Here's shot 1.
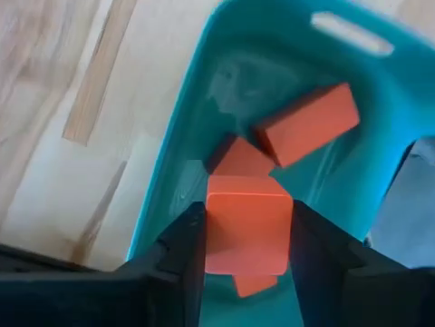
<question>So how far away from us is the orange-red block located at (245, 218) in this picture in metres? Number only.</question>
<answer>0.099</answer>
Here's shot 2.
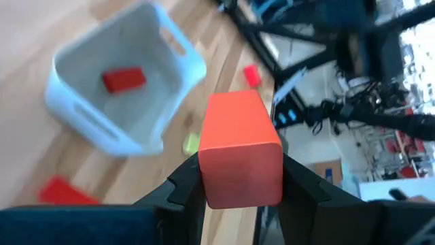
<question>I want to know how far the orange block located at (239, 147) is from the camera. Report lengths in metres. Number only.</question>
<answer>0.081</answer>
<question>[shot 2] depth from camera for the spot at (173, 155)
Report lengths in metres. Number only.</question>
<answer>0.371</answer>
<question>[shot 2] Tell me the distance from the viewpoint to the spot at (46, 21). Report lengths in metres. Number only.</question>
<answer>0.279</answer>
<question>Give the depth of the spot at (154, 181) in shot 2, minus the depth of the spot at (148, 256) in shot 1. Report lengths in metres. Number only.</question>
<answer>0.268</answer>
